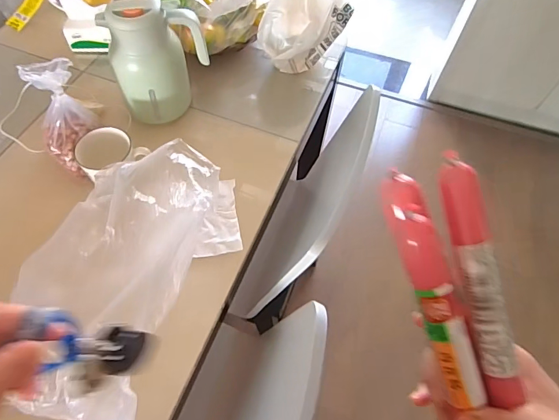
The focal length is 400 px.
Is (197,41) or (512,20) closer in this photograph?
(197,41)

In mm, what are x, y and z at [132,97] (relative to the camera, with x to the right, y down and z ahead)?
(-278, -212, 714)

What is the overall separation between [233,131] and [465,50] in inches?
51.55

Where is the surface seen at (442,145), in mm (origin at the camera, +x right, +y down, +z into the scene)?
(756, -308, 1882)

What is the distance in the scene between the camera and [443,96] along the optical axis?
6.224 ft

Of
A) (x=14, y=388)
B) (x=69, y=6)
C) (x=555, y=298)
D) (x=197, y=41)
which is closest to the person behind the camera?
(x=14, y=388)

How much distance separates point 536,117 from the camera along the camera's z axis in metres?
1.894

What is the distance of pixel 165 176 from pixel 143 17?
0.968 ft

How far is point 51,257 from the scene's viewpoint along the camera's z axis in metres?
0.540

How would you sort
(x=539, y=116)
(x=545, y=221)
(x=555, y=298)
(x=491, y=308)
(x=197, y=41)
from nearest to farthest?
(x=491, y=308) < (x=197, y=41) < (x=555, y=298) < (x=545, y=221) < (x=539, y=116)

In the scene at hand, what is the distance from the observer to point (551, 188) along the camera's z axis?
67.79 inches

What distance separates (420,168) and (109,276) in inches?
67.36

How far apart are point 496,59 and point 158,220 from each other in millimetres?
1632

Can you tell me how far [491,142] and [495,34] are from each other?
45.8cm

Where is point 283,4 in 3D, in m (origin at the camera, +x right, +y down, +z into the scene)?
(0.007, -0.417, 0.770)

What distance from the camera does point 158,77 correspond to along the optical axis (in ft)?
2.302

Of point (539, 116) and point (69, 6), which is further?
point (539, 116)

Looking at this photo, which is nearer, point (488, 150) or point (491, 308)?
point (491, 308)

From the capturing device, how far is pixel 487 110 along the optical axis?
1744 millimetres

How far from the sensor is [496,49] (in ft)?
5.176

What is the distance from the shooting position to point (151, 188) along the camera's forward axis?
1.783 ft

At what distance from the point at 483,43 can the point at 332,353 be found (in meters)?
1.317

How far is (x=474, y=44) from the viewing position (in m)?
1.605
